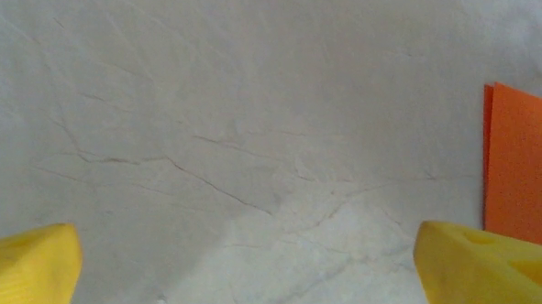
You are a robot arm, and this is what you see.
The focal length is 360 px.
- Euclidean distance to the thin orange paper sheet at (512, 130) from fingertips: 25.9 cm
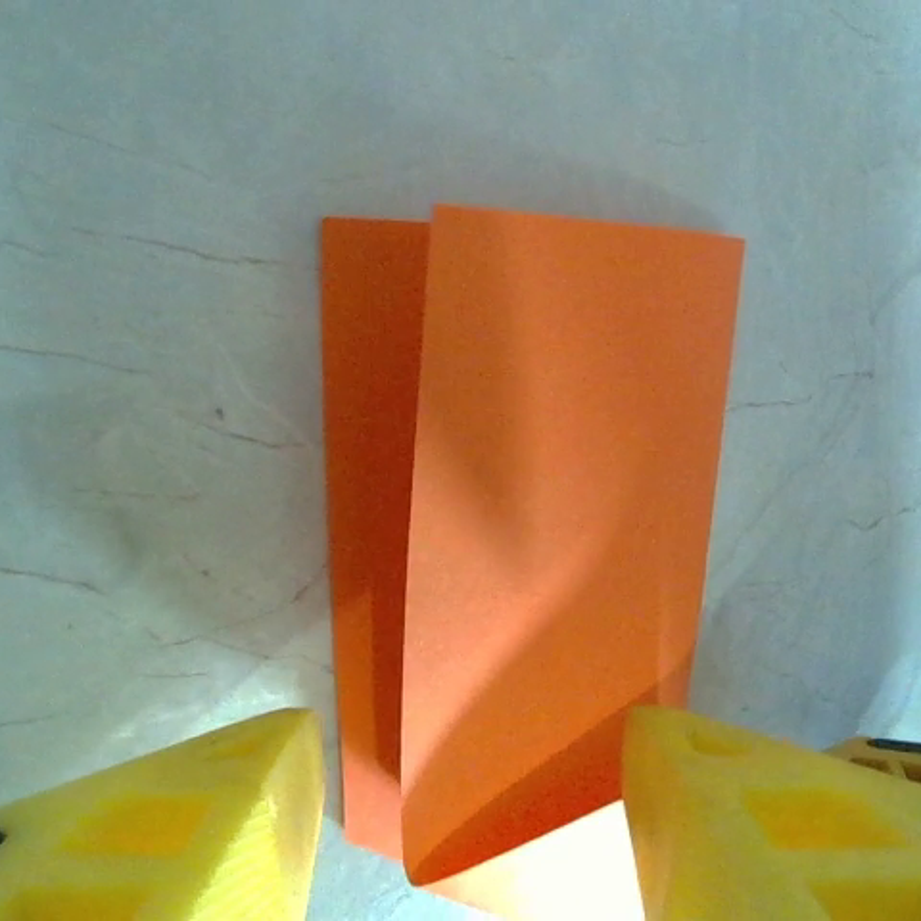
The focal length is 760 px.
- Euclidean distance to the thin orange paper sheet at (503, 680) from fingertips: 2.8 cm
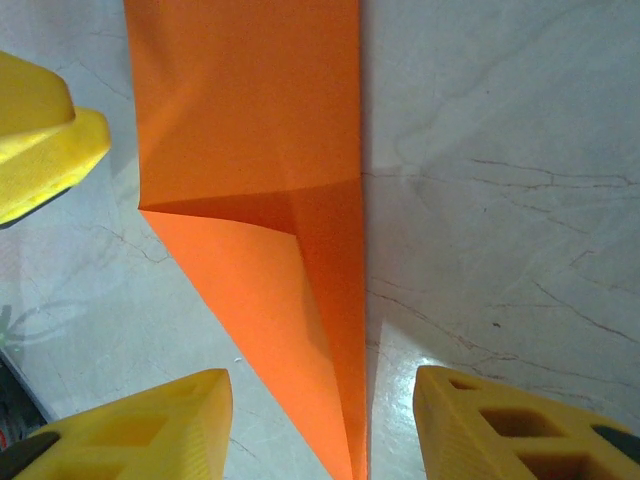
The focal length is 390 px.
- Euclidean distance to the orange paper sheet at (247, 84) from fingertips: 9.8 cm
